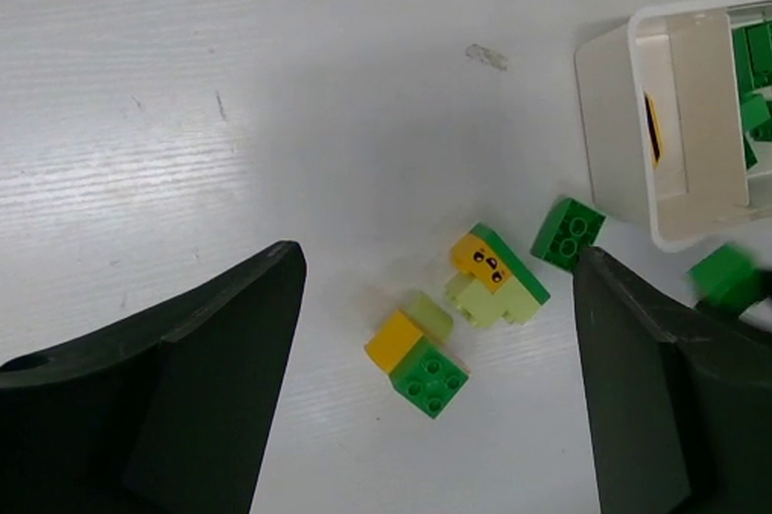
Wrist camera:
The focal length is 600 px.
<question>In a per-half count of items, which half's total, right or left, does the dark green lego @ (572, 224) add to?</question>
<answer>right</answer>
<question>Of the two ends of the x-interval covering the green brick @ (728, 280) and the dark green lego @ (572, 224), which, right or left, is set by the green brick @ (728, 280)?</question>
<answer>right</answer>
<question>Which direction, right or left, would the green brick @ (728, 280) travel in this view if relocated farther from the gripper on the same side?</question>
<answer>right</answer>
